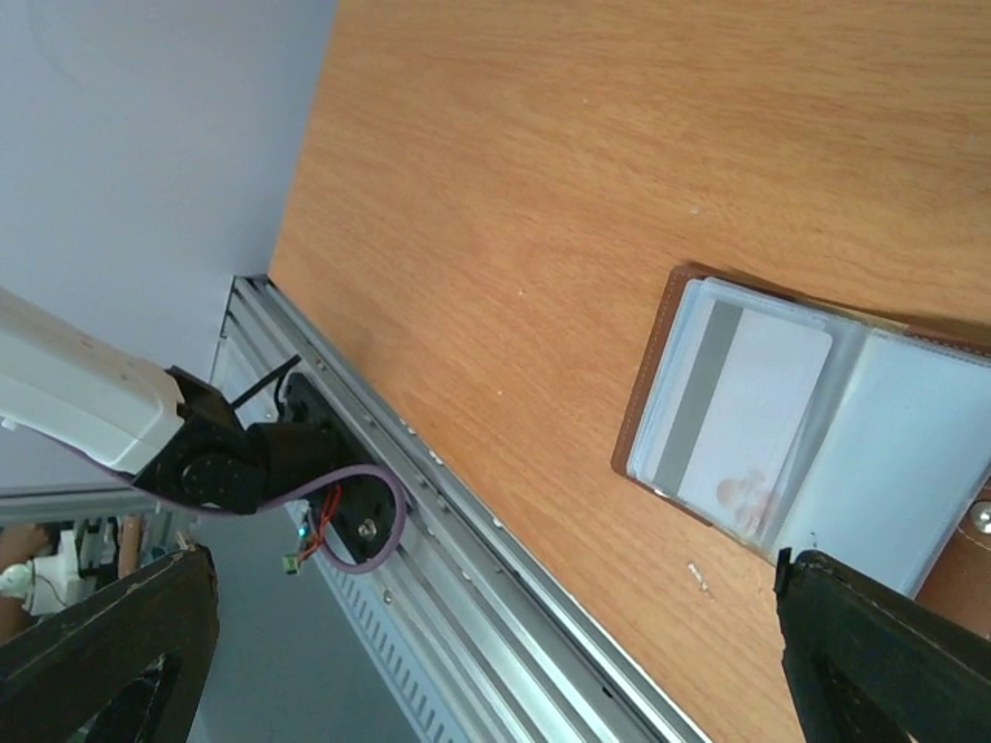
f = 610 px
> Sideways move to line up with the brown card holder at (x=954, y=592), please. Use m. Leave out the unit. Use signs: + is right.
0.140
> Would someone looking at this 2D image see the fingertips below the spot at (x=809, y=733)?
no
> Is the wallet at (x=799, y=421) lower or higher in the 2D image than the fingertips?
higher
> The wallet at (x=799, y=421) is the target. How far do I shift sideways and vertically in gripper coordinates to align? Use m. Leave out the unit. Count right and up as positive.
0.114, -0.046
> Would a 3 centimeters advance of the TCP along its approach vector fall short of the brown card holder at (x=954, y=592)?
yes
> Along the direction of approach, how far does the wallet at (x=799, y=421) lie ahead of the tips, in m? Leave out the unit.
0.126
